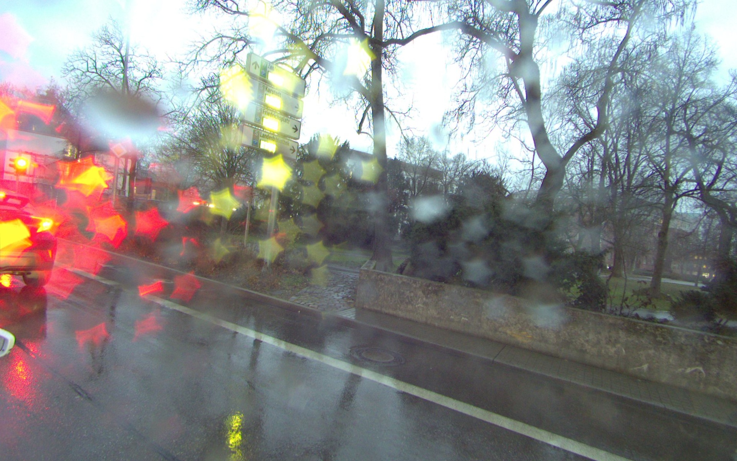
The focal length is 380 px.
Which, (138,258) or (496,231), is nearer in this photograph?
(496,231)

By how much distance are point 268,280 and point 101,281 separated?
3.32 metres

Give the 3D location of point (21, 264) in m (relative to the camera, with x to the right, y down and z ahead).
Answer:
(-5.31, 0.35, 5.77)

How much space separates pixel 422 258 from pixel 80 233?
1277cm

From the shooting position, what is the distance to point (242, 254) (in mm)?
11572

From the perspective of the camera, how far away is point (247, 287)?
29.0ft

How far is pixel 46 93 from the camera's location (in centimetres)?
1245

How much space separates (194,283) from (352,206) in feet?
83.5

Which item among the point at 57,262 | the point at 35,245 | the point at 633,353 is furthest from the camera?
the point at 57,262

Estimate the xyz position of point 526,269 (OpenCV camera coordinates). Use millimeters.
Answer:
(3007, 532, 7279)

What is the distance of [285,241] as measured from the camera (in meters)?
13.0

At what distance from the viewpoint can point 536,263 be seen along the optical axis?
24.9ft

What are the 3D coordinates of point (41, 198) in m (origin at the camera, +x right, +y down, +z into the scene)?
(-5.08, -0.63, 5.86)

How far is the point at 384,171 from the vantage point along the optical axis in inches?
719

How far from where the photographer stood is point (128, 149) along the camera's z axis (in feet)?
46.1

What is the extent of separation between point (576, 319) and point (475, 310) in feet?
5.04

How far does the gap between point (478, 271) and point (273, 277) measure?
4710mm

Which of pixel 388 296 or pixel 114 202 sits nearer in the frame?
pixel 388 296

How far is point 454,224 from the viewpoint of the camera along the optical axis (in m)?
8.12

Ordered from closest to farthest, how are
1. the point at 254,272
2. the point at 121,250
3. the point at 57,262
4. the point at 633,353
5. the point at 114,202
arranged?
the point at 633,353 < the point at 57,262 < the point at 254,272 < the point at 121,250 < the point at 114,202

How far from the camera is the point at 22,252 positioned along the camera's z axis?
5.69m

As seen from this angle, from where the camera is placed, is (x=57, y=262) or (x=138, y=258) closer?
(x=57, y=262)

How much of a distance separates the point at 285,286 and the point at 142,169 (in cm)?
908
